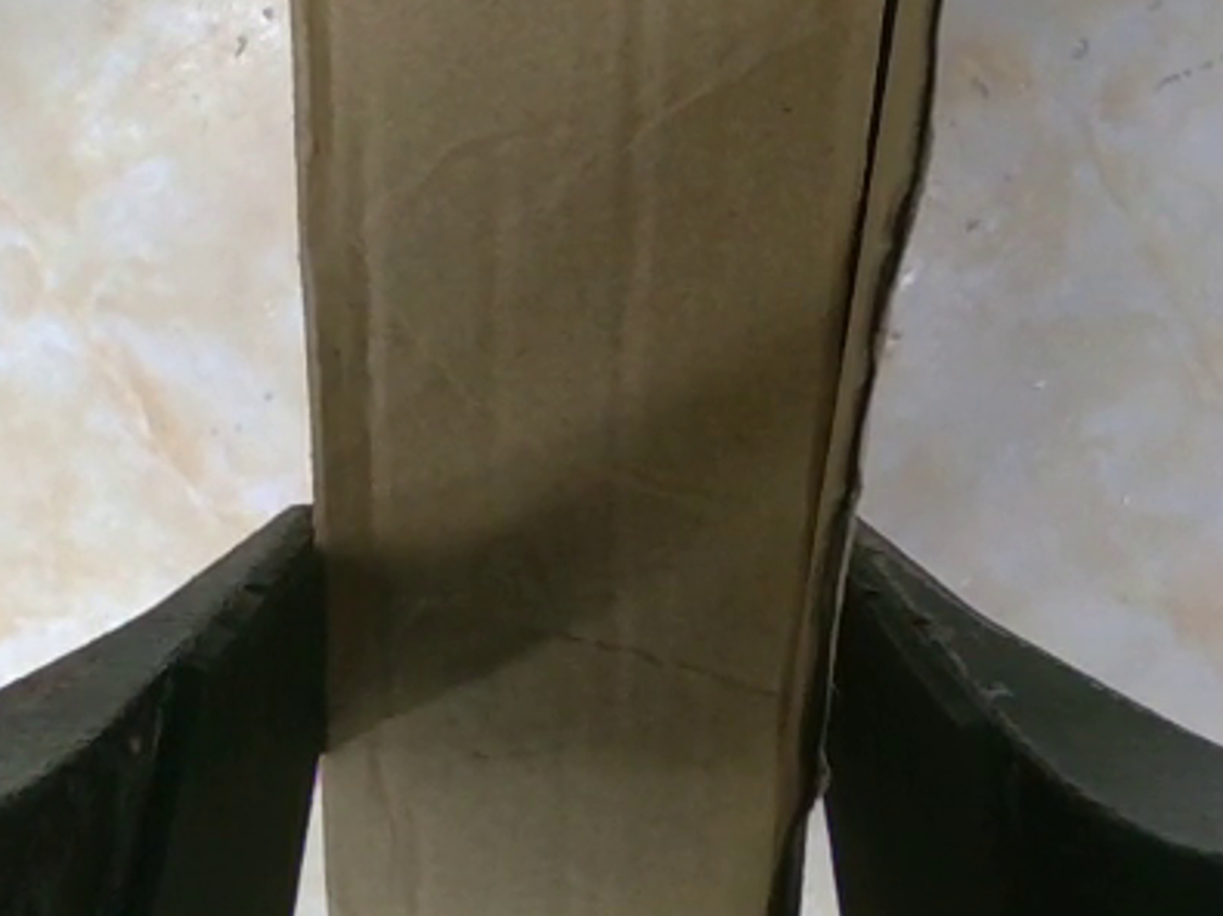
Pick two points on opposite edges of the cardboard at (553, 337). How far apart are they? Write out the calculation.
Actual size: about 5.0 cm
Edge pixels: (311, 337), (874, 337)
Apparent size = 874 - 311 = 563 px
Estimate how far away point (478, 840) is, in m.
0.140
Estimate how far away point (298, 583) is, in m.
0.124
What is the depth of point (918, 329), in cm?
21.6
